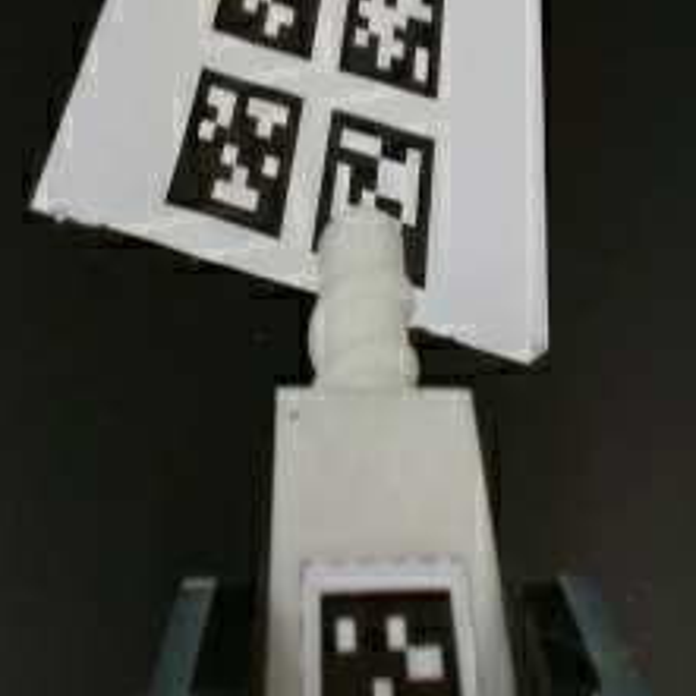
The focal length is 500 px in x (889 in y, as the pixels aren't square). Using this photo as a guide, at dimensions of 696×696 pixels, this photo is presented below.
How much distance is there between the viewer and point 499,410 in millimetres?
188

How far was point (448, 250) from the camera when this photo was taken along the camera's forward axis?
207 millimetres

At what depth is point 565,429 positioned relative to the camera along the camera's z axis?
18.7 centimetres

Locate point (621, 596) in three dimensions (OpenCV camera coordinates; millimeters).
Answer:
(94, 48, 171)

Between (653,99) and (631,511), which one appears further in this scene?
(653,99)

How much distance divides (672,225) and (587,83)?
0.179 feet

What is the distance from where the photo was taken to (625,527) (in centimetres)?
17.8

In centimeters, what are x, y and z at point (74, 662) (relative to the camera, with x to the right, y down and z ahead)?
(-8.4, 5.5, 15.5)

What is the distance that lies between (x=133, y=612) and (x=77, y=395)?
0.051m

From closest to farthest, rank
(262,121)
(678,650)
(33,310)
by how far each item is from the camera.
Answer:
(678,650) < (33,310) < (262,121)

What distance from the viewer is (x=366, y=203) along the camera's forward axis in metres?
0.211

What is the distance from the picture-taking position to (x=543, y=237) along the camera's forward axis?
212mm

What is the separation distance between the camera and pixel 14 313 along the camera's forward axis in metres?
0.187

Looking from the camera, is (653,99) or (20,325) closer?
(20,325)

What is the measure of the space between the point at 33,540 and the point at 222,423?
0.063 m

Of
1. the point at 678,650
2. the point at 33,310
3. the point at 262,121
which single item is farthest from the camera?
the point at 262,121

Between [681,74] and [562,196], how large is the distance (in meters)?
0.088

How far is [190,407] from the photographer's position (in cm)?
18.0

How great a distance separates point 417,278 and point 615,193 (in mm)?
97

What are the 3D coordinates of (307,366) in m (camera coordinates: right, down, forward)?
(-0.016, 0.004, 0.188)

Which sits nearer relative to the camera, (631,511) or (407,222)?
(631,511)

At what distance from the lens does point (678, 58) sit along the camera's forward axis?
251 millimetres

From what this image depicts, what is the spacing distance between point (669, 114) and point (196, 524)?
23.9 centimetres
